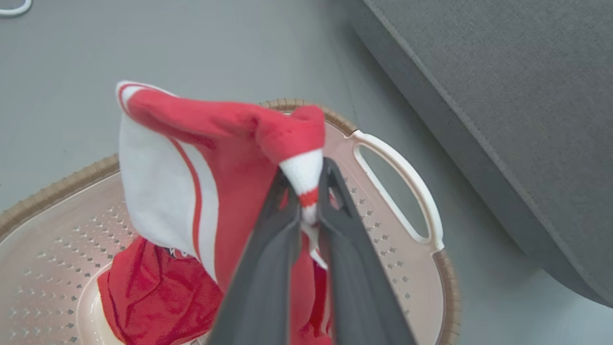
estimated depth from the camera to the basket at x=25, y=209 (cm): 19.8
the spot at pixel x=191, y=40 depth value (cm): 46.1
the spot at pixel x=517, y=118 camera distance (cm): 30.1
